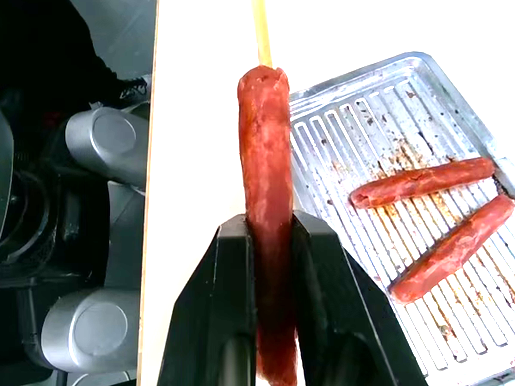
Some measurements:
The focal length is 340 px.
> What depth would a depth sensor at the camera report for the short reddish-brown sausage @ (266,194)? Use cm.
8.7
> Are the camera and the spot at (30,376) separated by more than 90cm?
no
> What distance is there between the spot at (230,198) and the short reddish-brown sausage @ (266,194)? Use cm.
15.8
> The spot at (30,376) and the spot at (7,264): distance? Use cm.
20.0
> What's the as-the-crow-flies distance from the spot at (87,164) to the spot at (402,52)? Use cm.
36.0
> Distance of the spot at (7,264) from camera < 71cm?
yes
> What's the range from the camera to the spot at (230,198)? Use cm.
24.4
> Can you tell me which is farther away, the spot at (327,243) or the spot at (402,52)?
spot at (402,52)
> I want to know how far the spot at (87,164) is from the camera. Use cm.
41.0
